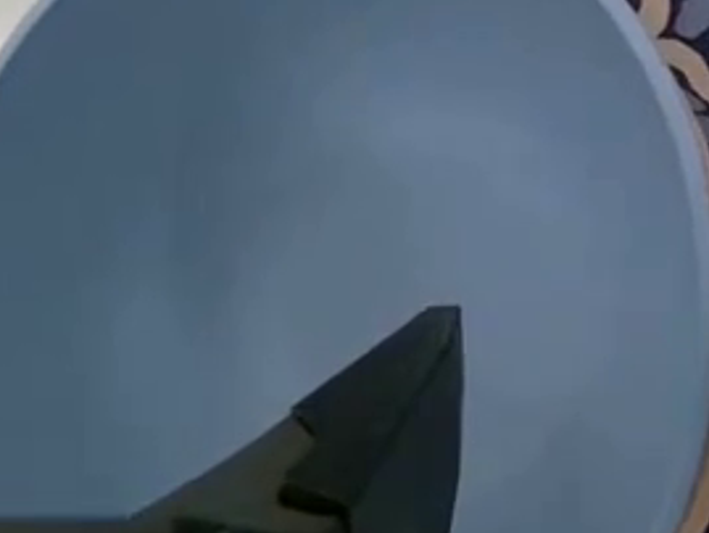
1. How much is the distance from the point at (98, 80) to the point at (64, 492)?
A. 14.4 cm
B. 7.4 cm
B
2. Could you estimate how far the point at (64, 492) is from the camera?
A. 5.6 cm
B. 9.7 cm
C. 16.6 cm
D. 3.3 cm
C
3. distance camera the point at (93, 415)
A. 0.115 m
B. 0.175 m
B
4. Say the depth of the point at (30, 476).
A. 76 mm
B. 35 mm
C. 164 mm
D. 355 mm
C
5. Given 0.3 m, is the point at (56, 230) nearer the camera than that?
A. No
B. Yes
B
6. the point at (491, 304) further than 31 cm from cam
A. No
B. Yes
A
